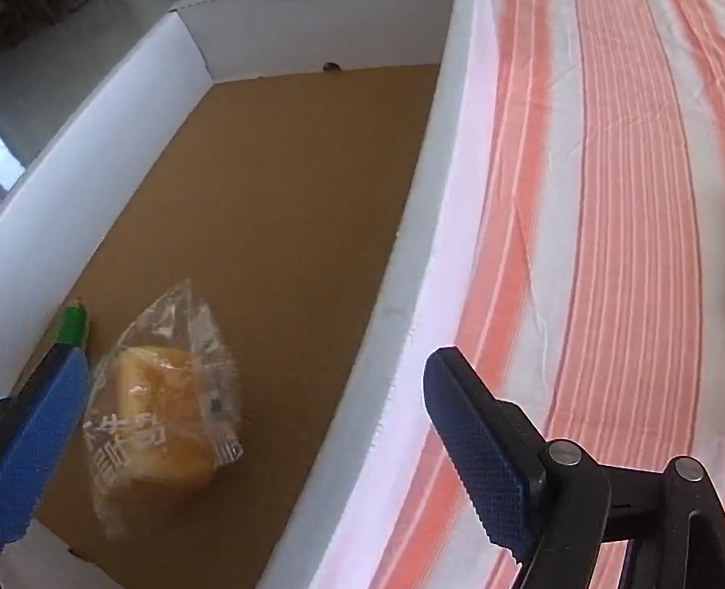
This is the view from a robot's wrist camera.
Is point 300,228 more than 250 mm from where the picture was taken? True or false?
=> true
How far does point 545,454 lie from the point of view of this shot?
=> 81 mm
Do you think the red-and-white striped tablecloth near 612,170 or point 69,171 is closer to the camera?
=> the red-and-white striped tablecloth near 612,170
